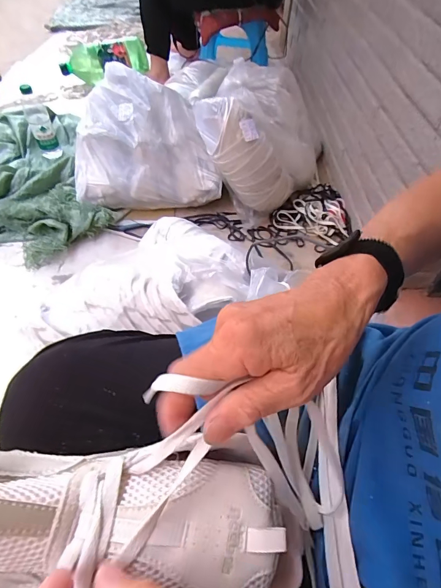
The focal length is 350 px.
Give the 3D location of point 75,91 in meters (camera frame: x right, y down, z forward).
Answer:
(-0.622, -0.910, 1.587)

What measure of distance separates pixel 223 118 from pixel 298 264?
0.45 meters

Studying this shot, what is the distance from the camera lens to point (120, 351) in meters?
0.30

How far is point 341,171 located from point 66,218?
818 mm

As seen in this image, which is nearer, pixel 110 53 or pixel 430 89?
pixel 430 89

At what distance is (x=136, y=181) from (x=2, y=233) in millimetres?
382

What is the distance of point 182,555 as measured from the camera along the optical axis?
0.651ft

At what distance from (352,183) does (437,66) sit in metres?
0.41

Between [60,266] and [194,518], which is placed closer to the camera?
[194,518]

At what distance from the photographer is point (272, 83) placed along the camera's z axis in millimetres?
1007

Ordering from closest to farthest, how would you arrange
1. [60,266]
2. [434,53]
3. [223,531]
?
[223,531]
[434,53]
[60,266]

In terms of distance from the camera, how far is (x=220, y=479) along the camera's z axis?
21.9 cm

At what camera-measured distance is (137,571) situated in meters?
0.20

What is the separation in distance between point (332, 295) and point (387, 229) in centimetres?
8.8

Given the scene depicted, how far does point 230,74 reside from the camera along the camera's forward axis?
3.145 ft

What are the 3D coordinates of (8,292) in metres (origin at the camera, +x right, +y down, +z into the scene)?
(-0.509, -0.013, 0.944)

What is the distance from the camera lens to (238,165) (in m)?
0.94

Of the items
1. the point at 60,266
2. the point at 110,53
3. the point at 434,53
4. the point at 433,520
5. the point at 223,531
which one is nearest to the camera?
the point at 223,531

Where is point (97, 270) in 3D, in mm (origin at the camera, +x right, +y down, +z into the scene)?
(-246, -57, 770)

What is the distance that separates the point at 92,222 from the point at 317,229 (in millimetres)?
637

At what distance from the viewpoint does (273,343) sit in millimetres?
185

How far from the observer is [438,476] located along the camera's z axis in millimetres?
216

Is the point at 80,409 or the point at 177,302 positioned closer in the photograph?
the point at 80,409
